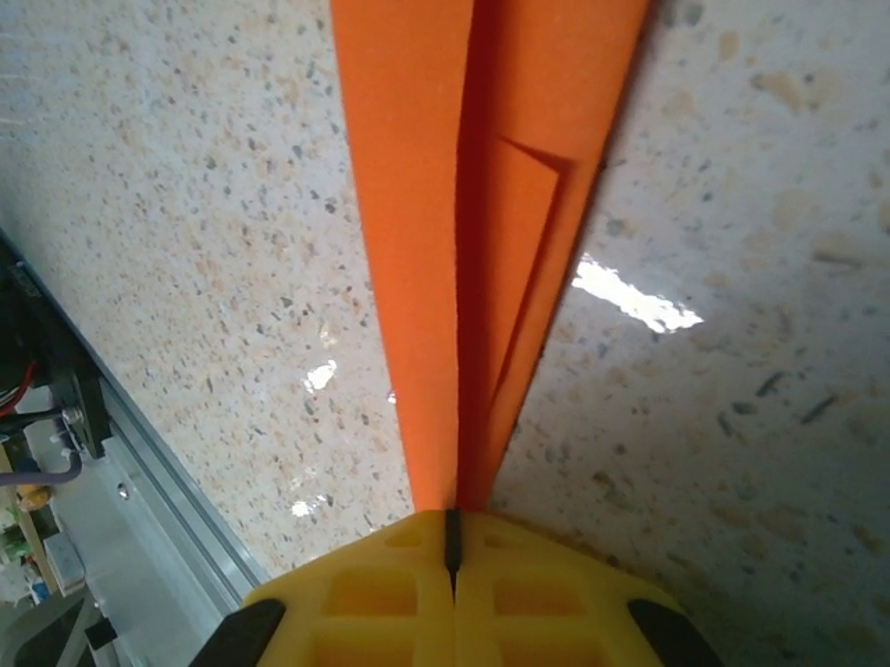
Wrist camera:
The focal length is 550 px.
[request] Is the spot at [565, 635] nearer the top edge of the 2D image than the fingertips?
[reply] no
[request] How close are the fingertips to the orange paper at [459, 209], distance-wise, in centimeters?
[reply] 5.6
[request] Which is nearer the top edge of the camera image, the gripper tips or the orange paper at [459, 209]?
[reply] the orange paper at [459, 209]
